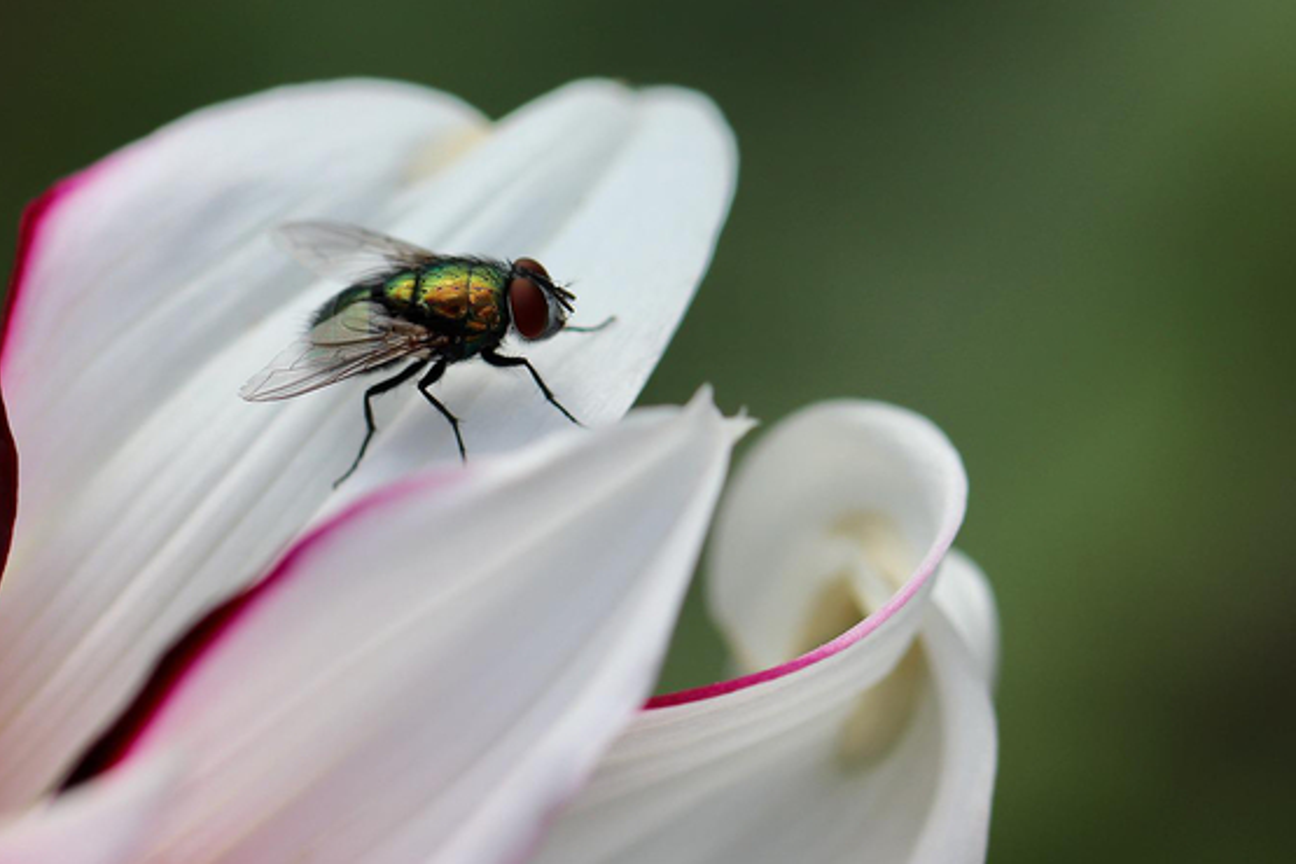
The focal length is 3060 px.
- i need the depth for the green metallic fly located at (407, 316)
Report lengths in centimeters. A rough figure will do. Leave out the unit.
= 9
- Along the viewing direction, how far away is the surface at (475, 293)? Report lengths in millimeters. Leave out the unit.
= 89
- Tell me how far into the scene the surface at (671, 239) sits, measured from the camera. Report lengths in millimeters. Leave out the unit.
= 83
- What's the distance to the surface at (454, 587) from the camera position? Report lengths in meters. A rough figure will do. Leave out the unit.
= 0.07
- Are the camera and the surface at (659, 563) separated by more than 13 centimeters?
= No
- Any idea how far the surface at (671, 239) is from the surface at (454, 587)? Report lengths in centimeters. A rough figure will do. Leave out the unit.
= 2
